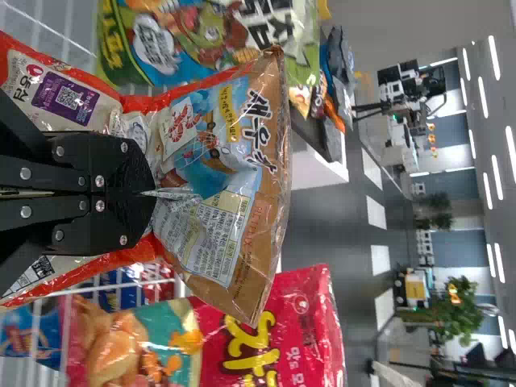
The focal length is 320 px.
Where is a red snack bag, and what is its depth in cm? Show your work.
Pixel: (178, 343)
Opposite edges: (70, 326), (339, 326)
Span in pixels = 339 - 70 = 269 px
Real span ~ 23.5 cm
Distance from the camera = focal length * real span / span in pixels = 320 * 23.5 / 269 = 28.0 cm
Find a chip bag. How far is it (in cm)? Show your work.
Pixel: (156, 42)
Opposite edges: (98, 58), (318, 58)
Span in pixels = 318 - 98 = 220 px
Real span ~ 21.2 cm
Distance from the camera = focal length * real span / span in pixels = 320 * 21.2 / 220 = 30.8 cm
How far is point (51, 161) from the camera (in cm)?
11.7
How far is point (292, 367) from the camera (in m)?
0.260
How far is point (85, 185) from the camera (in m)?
0.129
